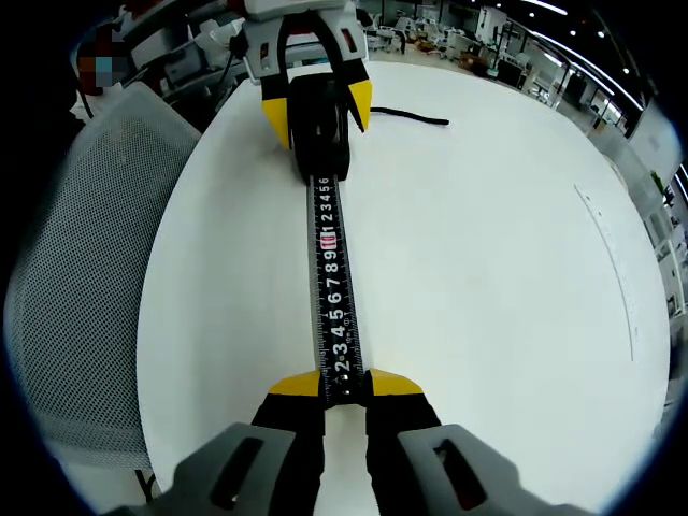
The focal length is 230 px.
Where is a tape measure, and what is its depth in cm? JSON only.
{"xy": [342, 371], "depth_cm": 11.4}
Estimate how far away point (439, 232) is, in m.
0.17
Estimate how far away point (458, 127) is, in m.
0.24
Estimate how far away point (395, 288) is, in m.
0.15
